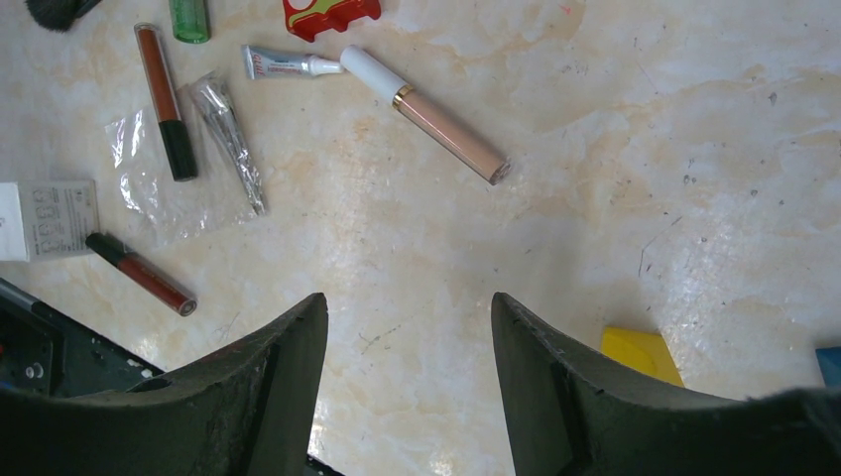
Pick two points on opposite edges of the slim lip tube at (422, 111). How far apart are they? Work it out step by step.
Real size ≈ 10.5 cm
Opposite edges: (345, 50), (505, 176)
Size in the image = sqrt((505 - 345)^2 + (176 - 50)^2) = 204 px
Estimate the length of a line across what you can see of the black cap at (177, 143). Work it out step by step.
Real size ≈ 4.0 cm
Opposite edges: (171, 120), (187, 180)
Size in the image = sqrt((187 - 171)^2 + (180 - 120)^2) = 62 px
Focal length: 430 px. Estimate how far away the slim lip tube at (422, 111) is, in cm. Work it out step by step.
Distance = focal length * real size / size in the image = 430 * 10.5 / 204 = 22.1 cm
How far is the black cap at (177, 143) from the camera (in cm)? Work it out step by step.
Distance = focal length * real size / size in the image = 430 * 4.0 / 62 = 27.7 cm
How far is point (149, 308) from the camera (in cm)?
31.8
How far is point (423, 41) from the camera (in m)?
0.217
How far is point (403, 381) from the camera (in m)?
0.244
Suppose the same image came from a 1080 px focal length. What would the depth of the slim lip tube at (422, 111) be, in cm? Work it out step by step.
Distance = focal length * real size / size in the image = 1080 * 10.5 / 204 = 55.6 cm
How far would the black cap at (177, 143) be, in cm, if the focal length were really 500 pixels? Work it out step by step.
Distance = focal length * real size / size in the image = 500 * 4.0 / 62 = 32.3 cm
